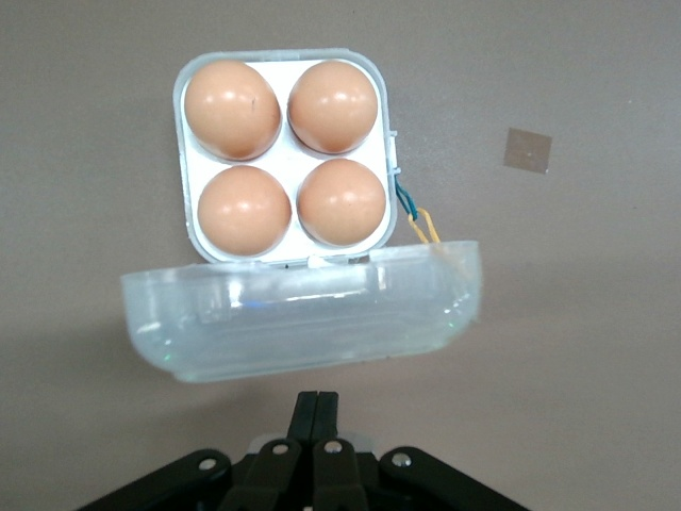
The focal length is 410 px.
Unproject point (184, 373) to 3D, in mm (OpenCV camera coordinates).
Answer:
(-64, 45, 164)

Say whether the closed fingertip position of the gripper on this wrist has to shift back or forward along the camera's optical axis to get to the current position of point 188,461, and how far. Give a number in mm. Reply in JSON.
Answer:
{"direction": "back", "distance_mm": 54}

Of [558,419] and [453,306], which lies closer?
[453,306]

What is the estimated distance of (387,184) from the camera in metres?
0.20

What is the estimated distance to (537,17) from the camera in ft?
0.82

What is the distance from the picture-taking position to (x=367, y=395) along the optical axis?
24.3 cm

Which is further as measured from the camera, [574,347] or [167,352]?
[574,347]

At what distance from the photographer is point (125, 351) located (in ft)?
0.72

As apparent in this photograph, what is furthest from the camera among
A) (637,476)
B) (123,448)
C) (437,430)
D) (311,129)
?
(637,476)

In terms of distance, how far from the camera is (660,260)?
0.27m

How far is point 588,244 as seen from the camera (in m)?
0.26

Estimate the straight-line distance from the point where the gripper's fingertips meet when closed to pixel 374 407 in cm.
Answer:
8.8

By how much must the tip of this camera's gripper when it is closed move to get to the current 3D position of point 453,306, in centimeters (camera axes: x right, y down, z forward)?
(6.0, -4.1, 2.3)

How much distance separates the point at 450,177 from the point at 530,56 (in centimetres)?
9.0

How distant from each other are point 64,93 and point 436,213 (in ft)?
0.69

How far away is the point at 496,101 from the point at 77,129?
9.25 inches

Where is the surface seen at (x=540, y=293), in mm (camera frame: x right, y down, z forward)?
(123, 21, 257)

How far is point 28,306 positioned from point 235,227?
128 millimetres

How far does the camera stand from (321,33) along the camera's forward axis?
230mm

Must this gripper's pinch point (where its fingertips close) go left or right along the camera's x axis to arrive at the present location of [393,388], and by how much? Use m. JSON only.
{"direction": "right", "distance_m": 0.040}

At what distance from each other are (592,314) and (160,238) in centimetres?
26.6

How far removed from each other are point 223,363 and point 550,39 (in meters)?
0.26

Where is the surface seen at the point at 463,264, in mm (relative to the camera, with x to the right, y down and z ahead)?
(69, 3, 237)

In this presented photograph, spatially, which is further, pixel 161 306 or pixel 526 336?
pixel 526 336

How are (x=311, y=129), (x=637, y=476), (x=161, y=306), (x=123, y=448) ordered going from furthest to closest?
1. (x=637, y=476)
2. (x=123, y=448)
3. (x=311, y=129)
4. (x=161, y=306)

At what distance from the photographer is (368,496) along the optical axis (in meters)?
0.11

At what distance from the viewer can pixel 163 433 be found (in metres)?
0.23
